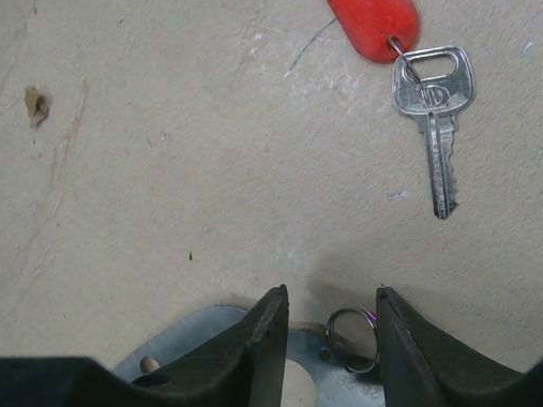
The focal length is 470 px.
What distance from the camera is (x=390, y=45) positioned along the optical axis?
146 mm

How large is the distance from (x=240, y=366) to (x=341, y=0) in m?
0.12

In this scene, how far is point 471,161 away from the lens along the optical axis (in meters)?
0.14

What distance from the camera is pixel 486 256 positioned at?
0.465 feet

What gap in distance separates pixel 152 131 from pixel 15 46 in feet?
0.26

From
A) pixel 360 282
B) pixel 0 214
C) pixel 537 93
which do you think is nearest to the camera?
pixel 537 93

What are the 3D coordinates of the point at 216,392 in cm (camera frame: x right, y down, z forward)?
(-0.8, 2.8, 7.0)

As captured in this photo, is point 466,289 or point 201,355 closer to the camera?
point 201,355

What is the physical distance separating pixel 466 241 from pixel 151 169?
0.12 metres

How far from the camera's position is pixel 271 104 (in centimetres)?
16.9

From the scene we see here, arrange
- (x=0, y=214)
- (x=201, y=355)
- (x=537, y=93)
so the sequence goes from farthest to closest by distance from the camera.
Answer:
(x=0, y=214) > (x=537, y=93) > (x=201, y=355)

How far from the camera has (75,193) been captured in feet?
0.69

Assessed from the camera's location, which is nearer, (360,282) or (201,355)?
(201,355)

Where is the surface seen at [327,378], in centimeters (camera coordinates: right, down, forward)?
(2.1, 6.4, 16.8)

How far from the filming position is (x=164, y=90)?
18.7 cm

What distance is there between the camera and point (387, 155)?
153 mm

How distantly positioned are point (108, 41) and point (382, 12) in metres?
0.11

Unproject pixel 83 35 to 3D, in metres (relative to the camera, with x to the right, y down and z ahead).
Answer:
(-0.076, -0.068, 0.201)

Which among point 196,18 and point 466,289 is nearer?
point 466,289

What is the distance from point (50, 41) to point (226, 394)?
0.19 metres

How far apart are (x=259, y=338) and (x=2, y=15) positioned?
196mm

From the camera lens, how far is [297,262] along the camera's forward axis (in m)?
0.17

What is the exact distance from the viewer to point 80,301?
21.3 centimetres
